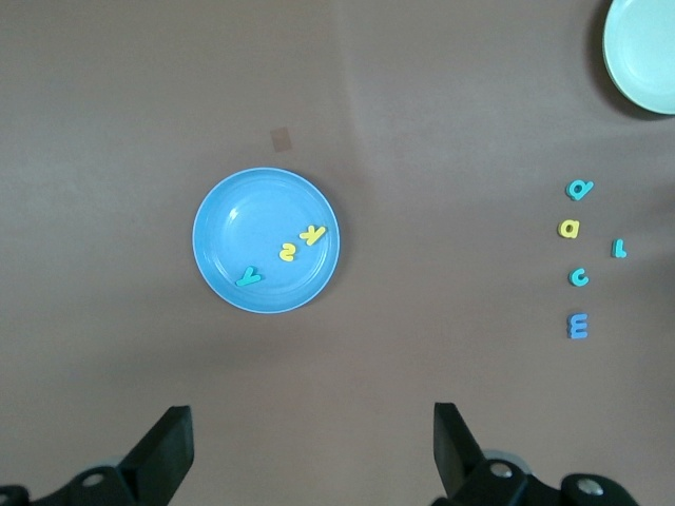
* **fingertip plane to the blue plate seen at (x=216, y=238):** 16 in.
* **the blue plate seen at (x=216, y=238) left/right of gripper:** Left.
